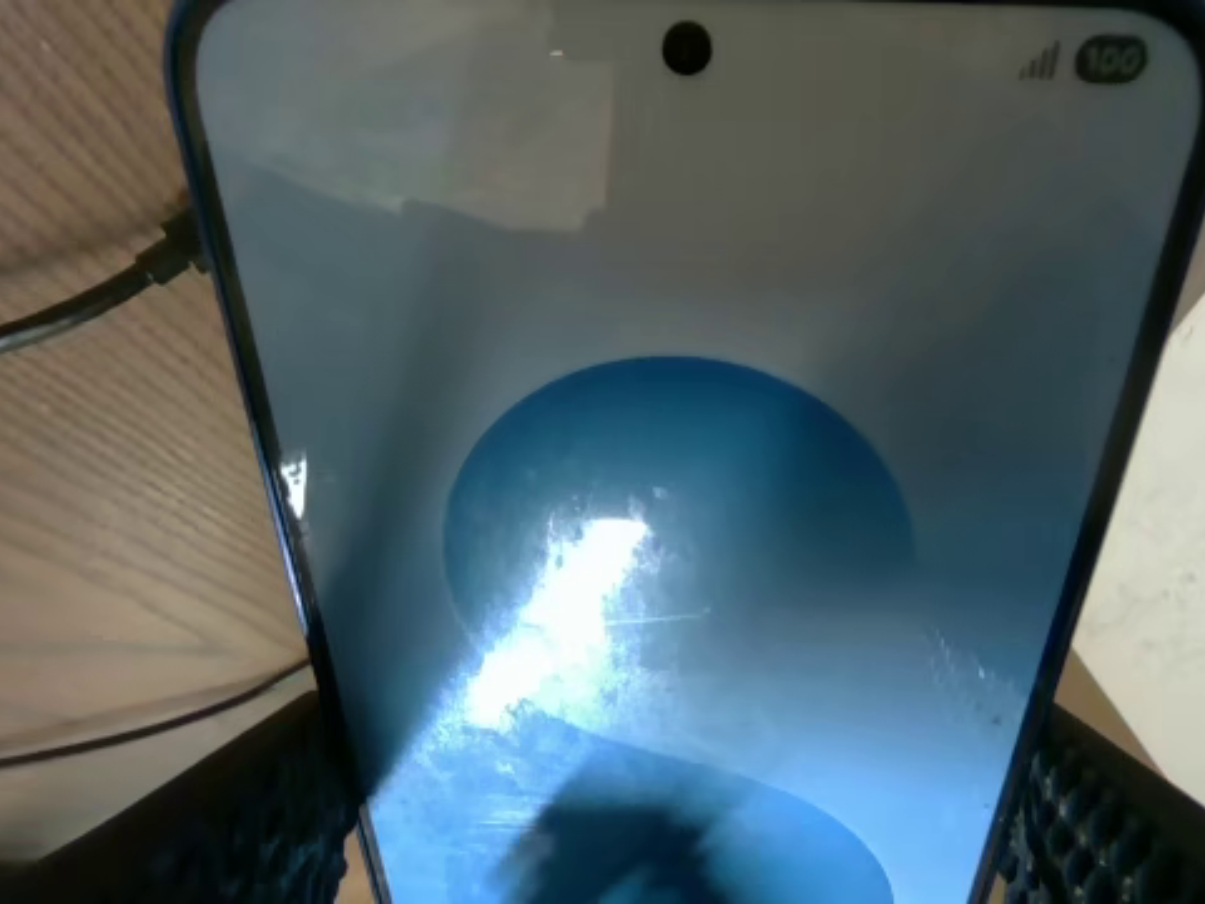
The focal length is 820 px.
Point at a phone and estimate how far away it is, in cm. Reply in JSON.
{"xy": [699, 272], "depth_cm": 6.4}
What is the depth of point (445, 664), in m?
0.081
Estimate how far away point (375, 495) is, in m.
0.074
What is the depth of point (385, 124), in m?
0.061
